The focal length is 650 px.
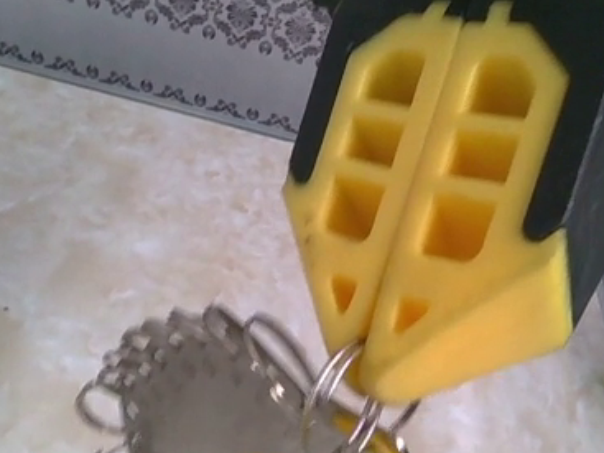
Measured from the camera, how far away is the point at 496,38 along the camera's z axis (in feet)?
0.345

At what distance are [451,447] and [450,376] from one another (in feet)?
1.085

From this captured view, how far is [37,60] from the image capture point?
0.727 metres

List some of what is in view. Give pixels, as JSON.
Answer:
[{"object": "keyring", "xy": [325, 429]}]

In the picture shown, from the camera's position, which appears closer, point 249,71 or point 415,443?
point 415,443

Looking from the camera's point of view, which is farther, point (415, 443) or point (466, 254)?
point (415, 443)

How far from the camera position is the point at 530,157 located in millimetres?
97

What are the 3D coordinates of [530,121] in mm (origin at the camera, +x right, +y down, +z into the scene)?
(35, -16, 99)

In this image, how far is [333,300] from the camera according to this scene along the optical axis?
0.357 ft

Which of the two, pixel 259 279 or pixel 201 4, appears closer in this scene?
pixel 259 279

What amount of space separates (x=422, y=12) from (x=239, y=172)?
18.70 inches

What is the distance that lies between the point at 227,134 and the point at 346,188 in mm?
521

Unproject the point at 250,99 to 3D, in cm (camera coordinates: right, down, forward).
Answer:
(-5.5, -13.8, 72.0)

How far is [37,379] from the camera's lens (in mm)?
386

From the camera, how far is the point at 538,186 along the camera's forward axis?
9.5cm

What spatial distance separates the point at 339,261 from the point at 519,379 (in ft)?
1.315

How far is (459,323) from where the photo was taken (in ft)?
0.319

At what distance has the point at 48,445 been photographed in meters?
0.357
